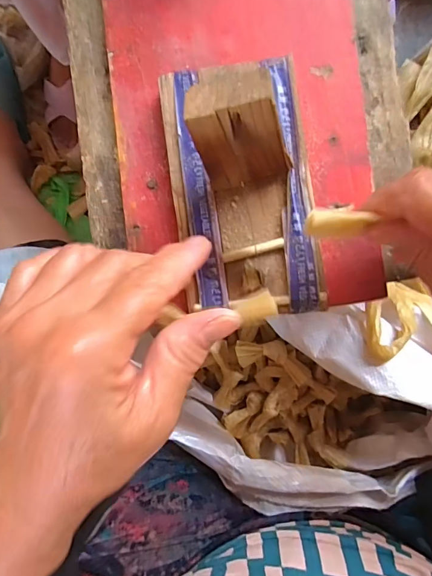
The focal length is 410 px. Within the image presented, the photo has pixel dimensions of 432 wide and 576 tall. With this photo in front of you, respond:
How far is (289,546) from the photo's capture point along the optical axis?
1.031ft

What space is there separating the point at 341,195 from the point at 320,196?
1.4cm

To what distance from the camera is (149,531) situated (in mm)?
363

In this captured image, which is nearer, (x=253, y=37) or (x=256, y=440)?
(x=253, y=37)

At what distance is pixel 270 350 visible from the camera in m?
0.42

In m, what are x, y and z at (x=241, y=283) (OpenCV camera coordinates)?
(0.016, -0.003, 0.254)

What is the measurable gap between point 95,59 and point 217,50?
0.308ft

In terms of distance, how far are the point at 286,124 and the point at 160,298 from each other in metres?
0.15

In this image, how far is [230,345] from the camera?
43.4 cm

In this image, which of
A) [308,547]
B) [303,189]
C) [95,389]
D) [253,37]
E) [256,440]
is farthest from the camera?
[256,440]

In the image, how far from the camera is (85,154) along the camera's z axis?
0.30 metres

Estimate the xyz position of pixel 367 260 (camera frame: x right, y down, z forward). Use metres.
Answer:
(0.098, -0.018, 0.263)

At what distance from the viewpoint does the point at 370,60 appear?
280mm

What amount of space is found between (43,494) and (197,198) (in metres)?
0.18

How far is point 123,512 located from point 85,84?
357mm

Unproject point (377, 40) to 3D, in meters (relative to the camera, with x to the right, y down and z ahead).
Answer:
(0.111, -0.169, 0.279)

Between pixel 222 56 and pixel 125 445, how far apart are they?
251 mm

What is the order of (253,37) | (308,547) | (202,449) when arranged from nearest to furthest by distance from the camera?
(253,37), (308,547), (202,449)

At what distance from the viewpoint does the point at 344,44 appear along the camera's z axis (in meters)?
0.27

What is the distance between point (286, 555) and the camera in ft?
1.01

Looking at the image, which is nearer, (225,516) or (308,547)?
(308,547)

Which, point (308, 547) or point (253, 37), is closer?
point (253, 37)

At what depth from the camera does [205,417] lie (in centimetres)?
45.0
